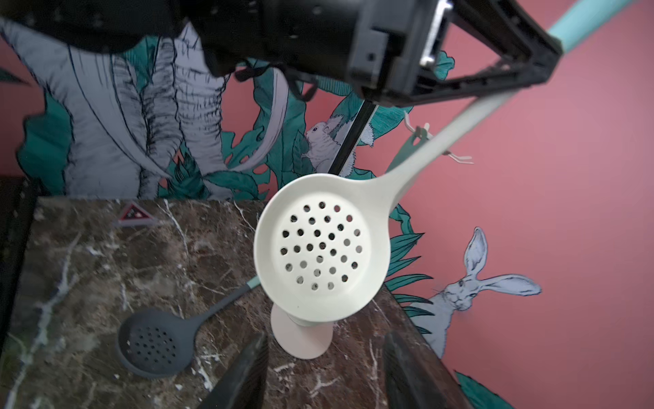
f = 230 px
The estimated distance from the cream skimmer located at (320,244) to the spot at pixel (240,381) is 4.7 inches.
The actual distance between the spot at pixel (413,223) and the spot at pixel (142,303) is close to 25.2 inches.
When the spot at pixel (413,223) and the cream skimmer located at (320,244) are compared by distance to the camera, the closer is the cream skimmer located at (320,244).
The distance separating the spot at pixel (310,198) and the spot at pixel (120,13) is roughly 5.2 inches.
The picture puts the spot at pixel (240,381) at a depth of 2.6 inches.
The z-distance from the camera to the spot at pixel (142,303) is 14.5 inches.
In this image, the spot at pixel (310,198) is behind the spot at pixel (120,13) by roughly 2.9 inches.
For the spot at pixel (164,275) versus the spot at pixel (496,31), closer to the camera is the spot at pixel (496,31).
